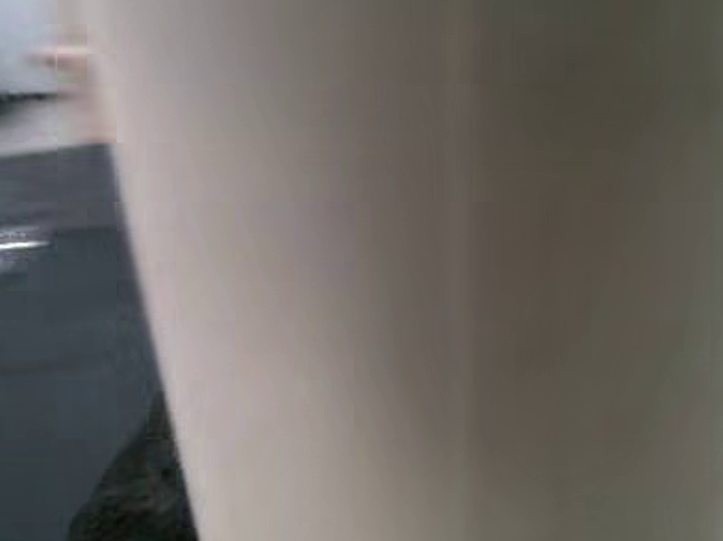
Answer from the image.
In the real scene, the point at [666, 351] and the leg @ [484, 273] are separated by 1.3 cm, point to point.
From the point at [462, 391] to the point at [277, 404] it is 1.3 cm.
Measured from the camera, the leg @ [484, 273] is 4.6 cm away.
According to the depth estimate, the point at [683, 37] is 4.0 cm from the camera.
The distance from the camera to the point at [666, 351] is 4.8 cm.
